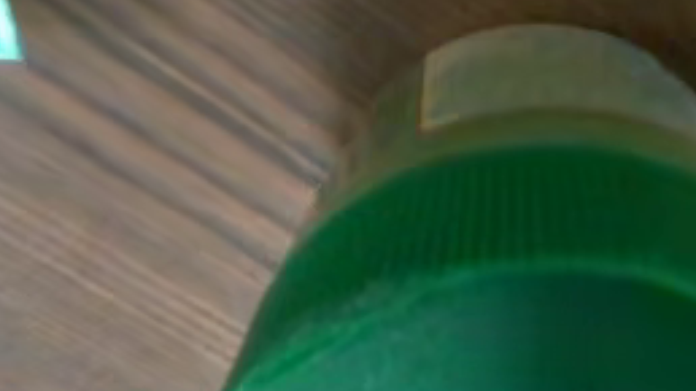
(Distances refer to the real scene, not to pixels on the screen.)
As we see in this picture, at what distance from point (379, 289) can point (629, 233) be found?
2.3cm

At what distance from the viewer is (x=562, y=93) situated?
108 millimetres

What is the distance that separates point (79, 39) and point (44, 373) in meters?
0.070

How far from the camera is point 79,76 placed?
6.23 inches

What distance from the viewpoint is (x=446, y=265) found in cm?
7.5

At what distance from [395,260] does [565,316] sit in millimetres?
16

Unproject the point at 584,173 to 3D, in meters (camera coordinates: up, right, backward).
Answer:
(0.002, 0.024, -0.086)

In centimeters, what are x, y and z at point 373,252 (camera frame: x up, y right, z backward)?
(-0.5, 0.3, -8.3)

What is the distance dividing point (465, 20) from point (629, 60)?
2.8 centimetres

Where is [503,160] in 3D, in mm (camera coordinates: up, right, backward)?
(4, 16, -90)

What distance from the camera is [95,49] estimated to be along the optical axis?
0.512 ft

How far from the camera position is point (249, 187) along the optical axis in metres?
0.161

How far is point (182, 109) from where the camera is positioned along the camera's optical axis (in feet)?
0.516

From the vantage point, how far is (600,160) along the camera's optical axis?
8.8 centimetres

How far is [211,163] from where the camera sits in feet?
0.526

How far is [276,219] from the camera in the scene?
0.533 feet
